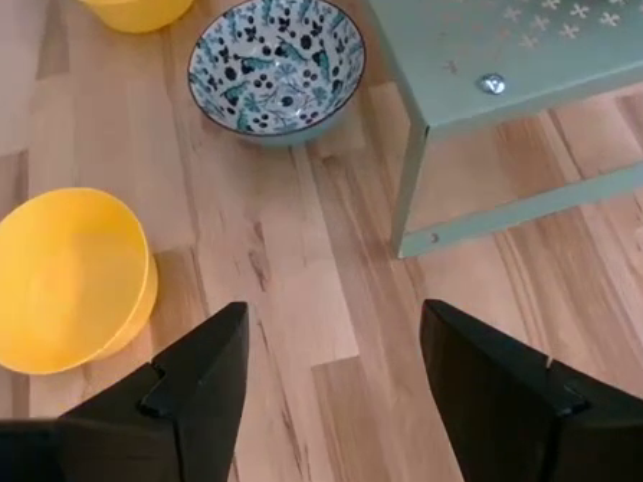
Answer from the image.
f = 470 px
To get my fingers lined up with the patterned bowl @ (276,65), which way and how far do I move sideways? [inches] A rough figure will do. Just the number. Use signs: + is right. -1
How far does the TCP still need to travel forward to reach the level of the yellow bowl @ (62,279)? [inches] A rough figure will do. Just the number. 8
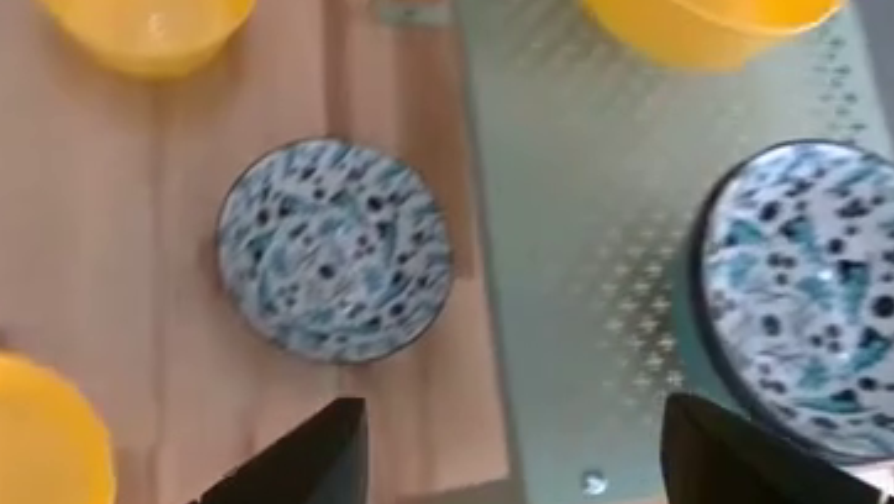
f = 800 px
To get my fingers lined up with the patterned bowl @ (332,243), which way and how far do I move sideways? [inches] A rough figure will do. Just the number. Use signs: + is right. -3
How far does the TCP still need to travel forward to reach the level of the patterned bowl @ (332,243)? [inches] A rough figure will do. Just the number. 13
